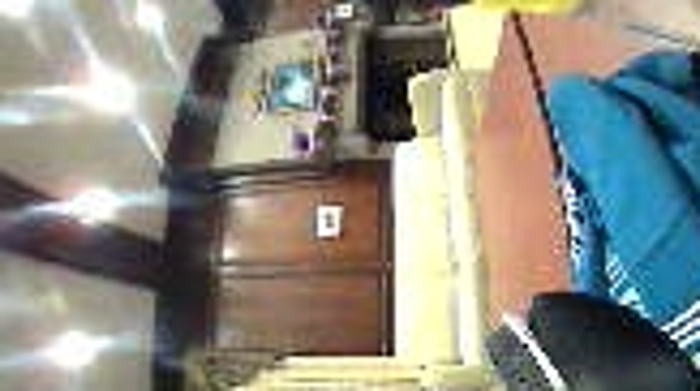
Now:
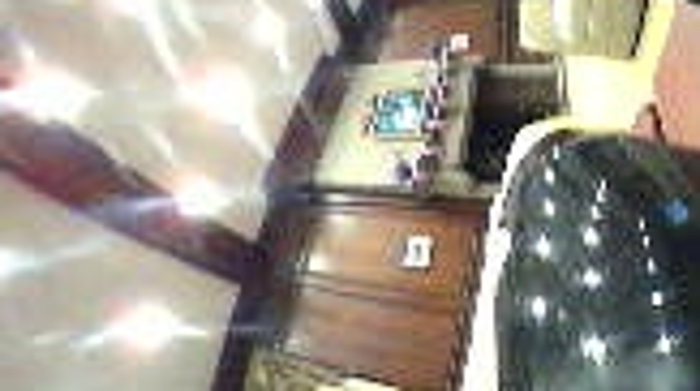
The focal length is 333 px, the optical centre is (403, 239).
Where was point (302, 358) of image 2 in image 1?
[236, 349]
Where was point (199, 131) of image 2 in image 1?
[91, 133]
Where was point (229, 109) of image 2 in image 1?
[119, 106]
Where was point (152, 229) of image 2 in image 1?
[59, 248]
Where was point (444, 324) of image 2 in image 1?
[369, 285]
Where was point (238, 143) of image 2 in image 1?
[131, 140]
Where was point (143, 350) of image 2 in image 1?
[79, 376]
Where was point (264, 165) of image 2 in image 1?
[159, 159]
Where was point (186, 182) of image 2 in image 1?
[86, 190]
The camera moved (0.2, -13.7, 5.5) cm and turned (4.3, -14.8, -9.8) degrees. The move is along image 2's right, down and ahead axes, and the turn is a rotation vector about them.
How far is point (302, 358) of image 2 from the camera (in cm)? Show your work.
Same point in image 1: (236, 349)
Lens distortion: too large to triangulate
Estimated depth ≈ 346.5 cm
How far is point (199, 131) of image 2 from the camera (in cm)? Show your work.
Same point in image 1: (91, 133)
Lens distortion: too large to triangulate
Estimated depth ≈ 304.8 cm
